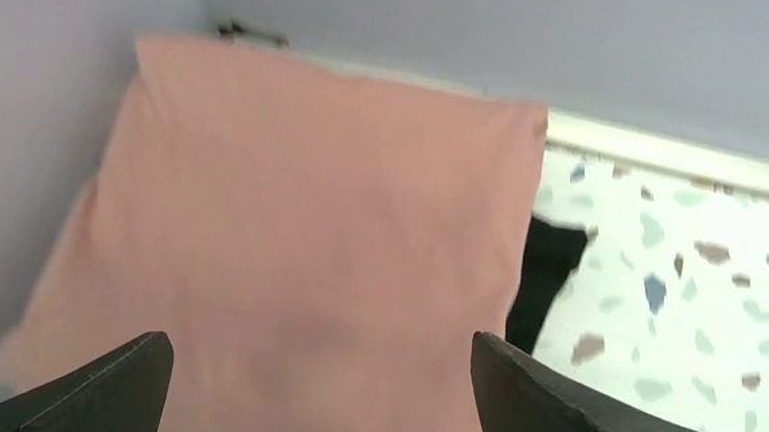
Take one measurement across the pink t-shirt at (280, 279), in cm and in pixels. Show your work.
True size ≈ 22.6 cm
Edges: (60, 235), (504, 325)
Size in the image = √((504 - 60)² + (325 - 235)²) = 453 px
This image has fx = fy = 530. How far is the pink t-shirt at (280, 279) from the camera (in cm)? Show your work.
Distance = focal length × true size / size in the image = 530 × 22.6 / 453 = 26.4 cm
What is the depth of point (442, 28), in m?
0.304
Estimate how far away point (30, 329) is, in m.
0.253
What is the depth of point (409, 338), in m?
0.247
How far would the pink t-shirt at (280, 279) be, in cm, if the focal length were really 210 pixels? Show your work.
Distance = focal length × true size / size in the image = 210 × 22.6 / 453 = 10.5 cm
